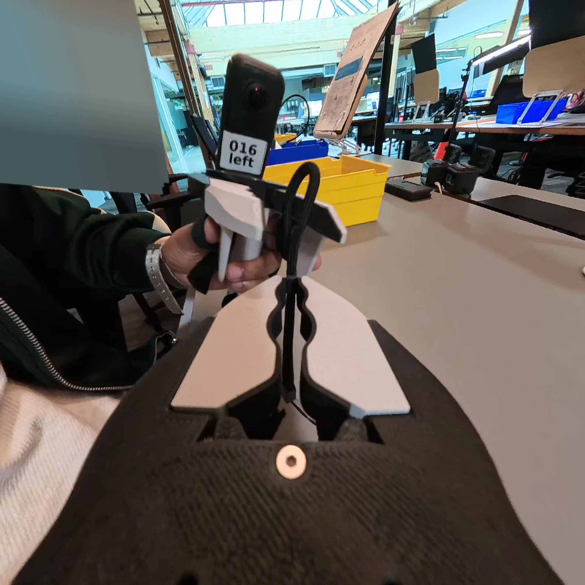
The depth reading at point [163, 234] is 12 inches.
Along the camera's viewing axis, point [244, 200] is 5 inches out.
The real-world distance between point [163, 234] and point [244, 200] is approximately 9 inches.
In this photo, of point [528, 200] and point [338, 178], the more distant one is point [528, 200].
